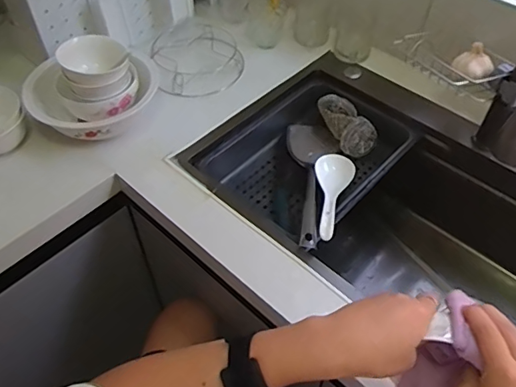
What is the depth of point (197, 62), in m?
0.95
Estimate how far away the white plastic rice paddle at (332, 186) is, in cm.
81.8
